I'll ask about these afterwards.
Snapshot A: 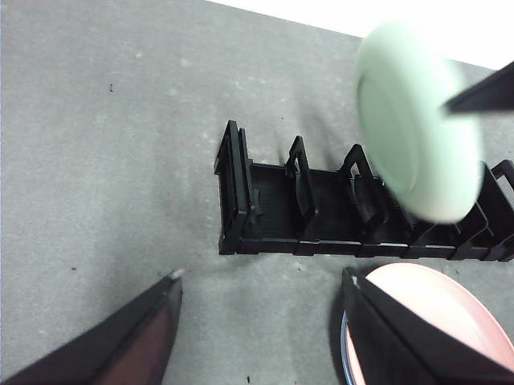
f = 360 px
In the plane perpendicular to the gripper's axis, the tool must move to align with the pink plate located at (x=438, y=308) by 193 millimetres to the right and 191 millimetres down.
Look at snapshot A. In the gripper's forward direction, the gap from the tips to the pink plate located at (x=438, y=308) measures 231 millimetres.
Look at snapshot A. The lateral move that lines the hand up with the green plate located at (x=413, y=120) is 110 millimetres to the right.
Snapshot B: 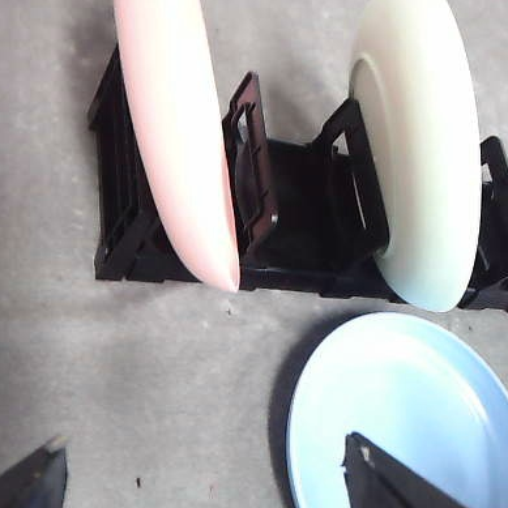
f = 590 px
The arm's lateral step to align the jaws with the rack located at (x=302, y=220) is 67 millimetres to the right.
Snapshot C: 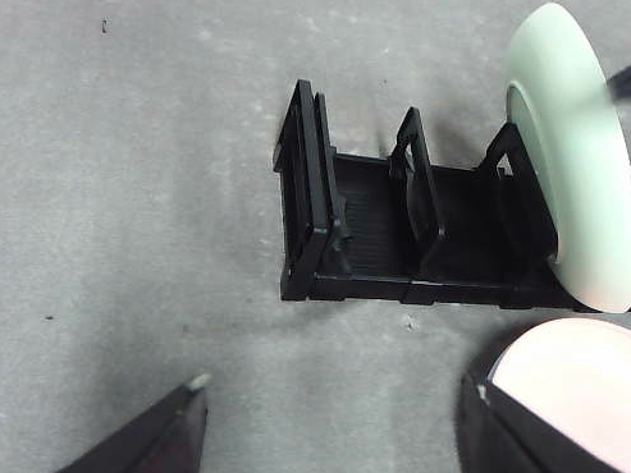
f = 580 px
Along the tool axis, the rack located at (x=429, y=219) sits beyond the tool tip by 236 millimetres.
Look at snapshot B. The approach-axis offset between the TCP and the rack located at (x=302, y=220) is 313 millimetres.
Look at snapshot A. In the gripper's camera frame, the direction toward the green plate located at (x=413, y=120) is up.
